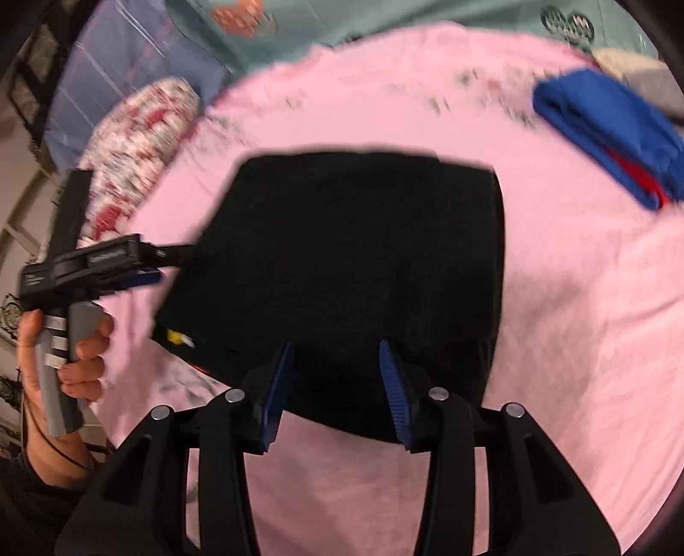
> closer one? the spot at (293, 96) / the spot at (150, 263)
the spot at (150, 263)
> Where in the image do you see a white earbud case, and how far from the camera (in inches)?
I don't see the white earbud case anywhere in the frame.
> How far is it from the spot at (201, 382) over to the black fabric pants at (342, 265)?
about 5.7 inches
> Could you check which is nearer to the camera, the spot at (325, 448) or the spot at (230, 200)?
the spot at (325, 448)
